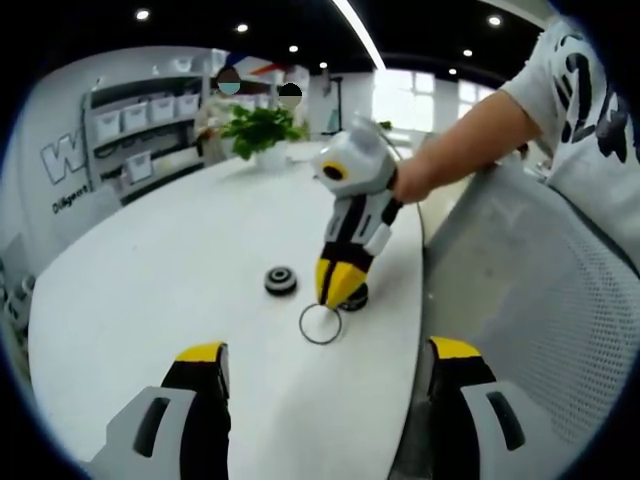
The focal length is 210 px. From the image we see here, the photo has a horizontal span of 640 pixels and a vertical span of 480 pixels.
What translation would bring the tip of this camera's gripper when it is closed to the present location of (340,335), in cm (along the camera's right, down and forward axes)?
(1.3, 3.5, 9.4)

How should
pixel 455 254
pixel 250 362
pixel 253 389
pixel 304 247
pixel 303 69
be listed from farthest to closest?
pixel 303 69 > pixel 304 247 > pixel 455 254 > pixel 250 362 > pixel 253 389

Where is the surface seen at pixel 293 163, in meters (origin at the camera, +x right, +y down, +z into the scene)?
(-0.151, -0.399, 0.969)

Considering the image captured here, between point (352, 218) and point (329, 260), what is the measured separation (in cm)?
5.6

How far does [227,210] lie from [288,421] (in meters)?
0.492

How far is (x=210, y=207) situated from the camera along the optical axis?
0.530 meters

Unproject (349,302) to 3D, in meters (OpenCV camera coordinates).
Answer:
(0.028, 0.063, 0.232)

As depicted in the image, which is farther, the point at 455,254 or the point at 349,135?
the point at 455,254

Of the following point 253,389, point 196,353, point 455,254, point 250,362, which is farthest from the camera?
point 455,254

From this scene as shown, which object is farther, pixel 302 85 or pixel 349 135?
pixel 302 85

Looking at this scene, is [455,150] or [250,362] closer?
[250,362]

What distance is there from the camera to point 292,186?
63.7cm

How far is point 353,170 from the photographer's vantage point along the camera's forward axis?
0.198m

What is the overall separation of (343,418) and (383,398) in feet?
0.130

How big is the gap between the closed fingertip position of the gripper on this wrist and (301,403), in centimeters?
8.6

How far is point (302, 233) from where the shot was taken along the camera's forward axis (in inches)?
15.31

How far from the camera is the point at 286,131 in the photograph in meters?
0.747

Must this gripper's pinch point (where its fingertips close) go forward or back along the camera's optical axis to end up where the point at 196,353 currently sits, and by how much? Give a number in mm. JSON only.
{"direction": "back", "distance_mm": 36}

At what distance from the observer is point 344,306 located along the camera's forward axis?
9.27 inches

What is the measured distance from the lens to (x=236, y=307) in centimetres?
24.0

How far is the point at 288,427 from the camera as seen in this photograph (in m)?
0.126

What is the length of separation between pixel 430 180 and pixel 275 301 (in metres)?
0.252

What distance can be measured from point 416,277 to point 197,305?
11.97 inches

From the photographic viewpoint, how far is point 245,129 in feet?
2.306

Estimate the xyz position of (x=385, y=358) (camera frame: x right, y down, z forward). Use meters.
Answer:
(0.060, 0.111, 0.183)

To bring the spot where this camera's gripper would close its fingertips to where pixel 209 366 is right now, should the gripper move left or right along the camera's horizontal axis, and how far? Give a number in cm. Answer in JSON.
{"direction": "left", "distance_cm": 5.4}

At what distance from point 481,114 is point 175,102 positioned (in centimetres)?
247.2
